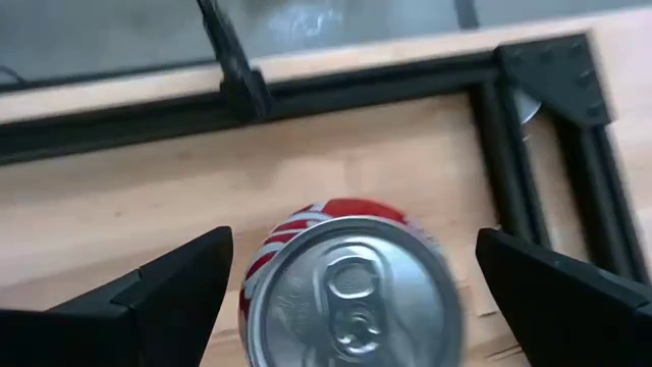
I'd like the distance from the camera to the point at (239, 77). A rough figure will do. Don't use digits.
seventeen centimetres
From where this photo was taken, how far away is the point at (69, 186)? A rough figure will do. Don't use digits.
twenty centimetres
distance from the point at (229, 65) to the point at (625, 305)? A rough figure will do. Don't use digits.
eighteen centimetres
what depth is the point at (458, 343) at
A rough figure will do. Don't use digits.
eight centimetres
